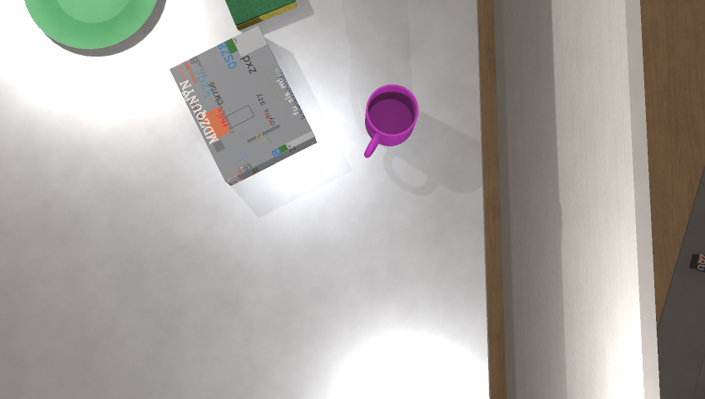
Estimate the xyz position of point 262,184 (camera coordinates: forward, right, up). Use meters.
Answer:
(1.356, -0.146, 0.023)

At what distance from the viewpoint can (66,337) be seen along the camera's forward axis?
1333 millimetres

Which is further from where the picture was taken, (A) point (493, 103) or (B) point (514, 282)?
(A) point (493, 103)

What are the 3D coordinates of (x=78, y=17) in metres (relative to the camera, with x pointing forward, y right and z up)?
(1.378, -0.449, 0.299)

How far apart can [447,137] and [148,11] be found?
528 mm

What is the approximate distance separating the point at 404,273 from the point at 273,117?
12.73 inches

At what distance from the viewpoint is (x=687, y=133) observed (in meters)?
2.078

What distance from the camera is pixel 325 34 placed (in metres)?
1.380

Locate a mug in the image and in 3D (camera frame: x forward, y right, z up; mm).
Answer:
(390, 116), at (1363, 61, 134)

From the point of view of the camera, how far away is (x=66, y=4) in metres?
1.380

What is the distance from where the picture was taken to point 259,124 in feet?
4.278

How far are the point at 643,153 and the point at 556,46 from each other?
1.446 ft

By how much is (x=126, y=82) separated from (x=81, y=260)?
0.975 feet

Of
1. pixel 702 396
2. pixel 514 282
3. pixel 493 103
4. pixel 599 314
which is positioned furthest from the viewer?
pixel 493 103

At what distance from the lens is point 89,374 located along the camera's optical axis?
132.8cm

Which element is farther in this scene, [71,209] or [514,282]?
[514,282]

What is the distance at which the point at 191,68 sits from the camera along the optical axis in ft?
4.306

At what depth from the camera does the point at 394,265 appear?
52.92 inches
